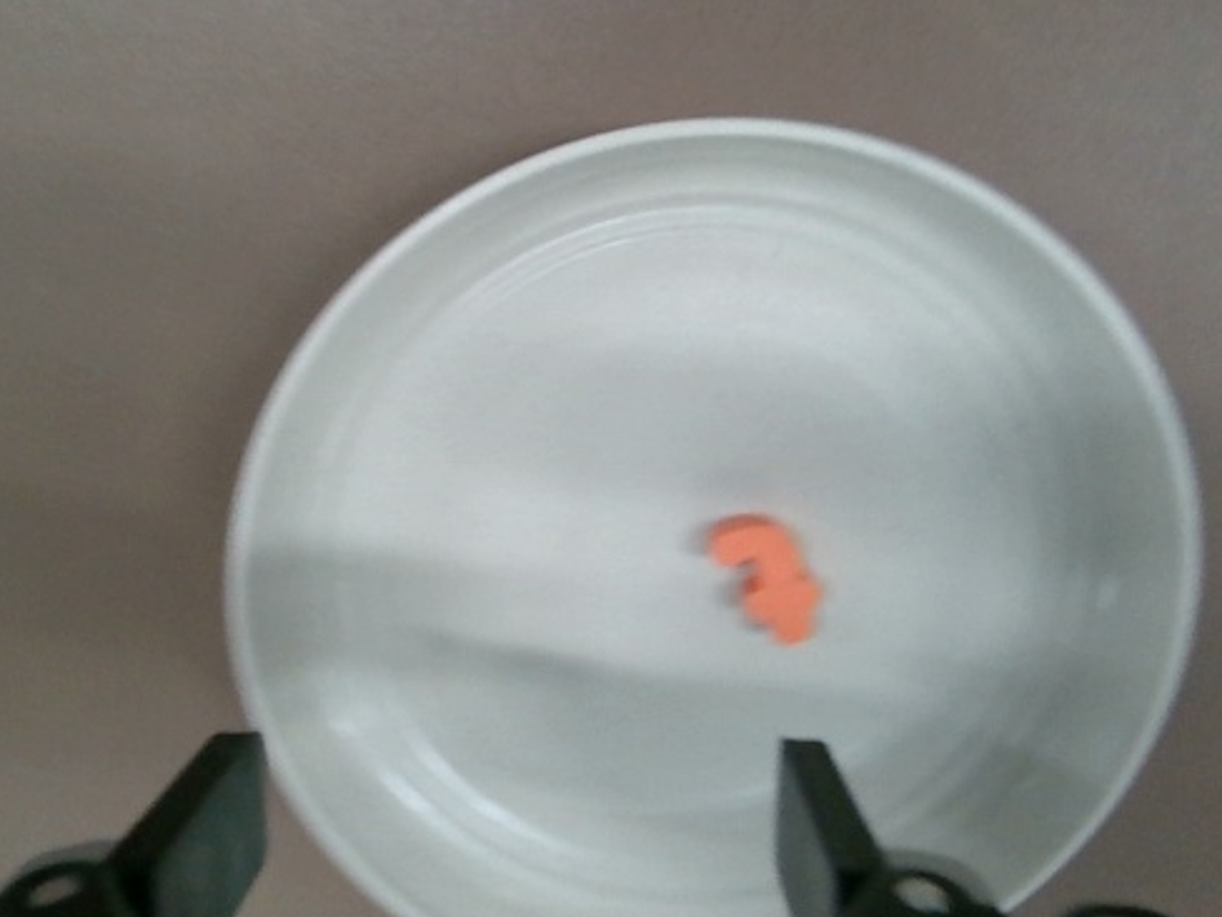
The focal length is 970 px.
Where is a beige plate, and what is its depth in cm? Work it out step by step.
Position in the image: (487, 442)
Edges: (253, 723), (1167, 387)
Span in the image = √((1167 - 253)² + (723 - 387)²) = 974 px
Actual span ≈ 19.7 cm
Depth = focal length × actual span / span in the image = 970 × 19.7 / 974 = 19.6 cm
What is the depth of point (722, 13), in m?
0.194
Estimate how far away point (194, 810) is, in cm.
12.7
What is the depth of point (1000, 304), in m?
0.193
